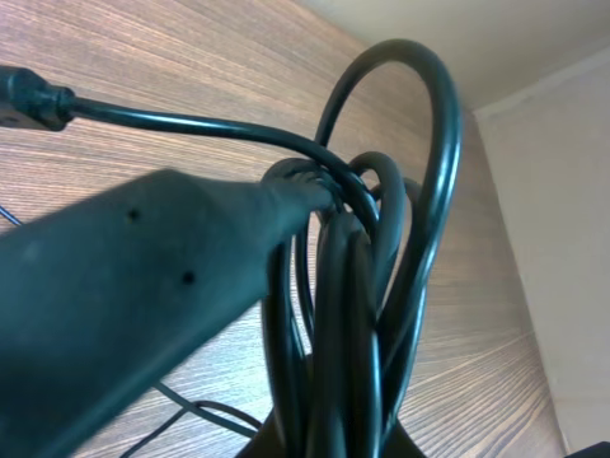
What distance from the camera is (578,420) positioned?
2.472 feet

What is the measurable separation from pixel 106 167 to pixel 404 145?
0.455m

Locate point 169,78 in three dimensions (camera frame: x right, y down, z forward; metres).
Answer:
(-0.117, -0.131, 0.368)

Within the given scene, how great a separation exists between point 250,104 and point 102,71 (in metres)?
0.143

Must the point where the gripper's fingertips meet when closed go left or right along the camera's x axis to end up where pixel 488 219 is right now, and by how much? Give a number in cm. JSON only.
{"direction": "right", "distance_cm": 36.4}

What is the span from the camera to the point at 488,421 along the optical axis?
23.02 inches

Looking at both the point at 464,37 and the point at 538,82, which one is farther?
the point at 538,82

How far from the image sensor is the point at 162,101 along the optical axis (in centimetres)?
35.6

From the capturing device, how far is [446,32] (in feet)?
2.182

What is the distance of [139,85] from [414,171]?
1.405ft

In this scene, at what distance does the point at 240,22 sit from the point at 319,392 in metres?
0.464

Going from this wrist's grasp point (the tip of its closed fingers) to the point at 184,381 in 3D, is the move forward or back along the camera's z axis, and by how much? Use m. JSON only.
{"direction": "forward", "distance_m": 0.206}

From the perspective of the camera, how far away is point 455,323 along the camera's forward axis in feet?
1.954

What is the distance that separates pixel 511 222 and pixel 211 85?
2.373 feet

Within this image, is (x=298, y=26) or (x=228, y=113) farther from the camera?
(x=298, y=26)

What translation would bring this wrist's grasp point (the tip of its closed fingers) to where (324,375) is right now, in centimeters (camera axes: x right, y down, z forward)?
(-0.3, -0.8, -2.2)

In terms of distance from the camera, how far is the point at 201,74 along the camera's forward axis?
39.4 centimetres

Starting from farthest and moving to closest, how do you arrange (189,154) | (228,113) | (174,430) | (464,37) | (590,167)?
(590,167) > (464,37) > (228,113) > (189,154) > (174,430)

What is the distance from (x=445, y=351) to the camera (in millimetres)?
555

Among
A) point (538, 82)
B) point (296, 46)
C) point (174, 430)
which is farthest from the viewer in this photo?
point (538, 82)

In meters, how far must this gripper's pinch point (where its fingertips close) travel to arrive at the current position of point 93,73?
0.319

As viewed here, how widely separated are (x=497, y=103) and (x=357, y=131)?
52.0 centimetres

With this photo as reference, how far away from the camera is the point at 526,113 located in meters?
0.854

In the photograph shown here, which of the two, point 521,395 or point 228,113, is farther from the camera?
point 521,395

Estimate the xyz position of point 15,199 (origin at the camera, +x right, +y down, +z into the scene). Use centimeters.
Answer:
(-17.6, -1.8, 26.4)

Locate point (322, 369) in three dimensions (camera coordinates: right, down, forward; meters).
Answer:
(0.003, 0.025, 0.074)

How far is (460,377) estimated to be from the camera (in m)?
0.562
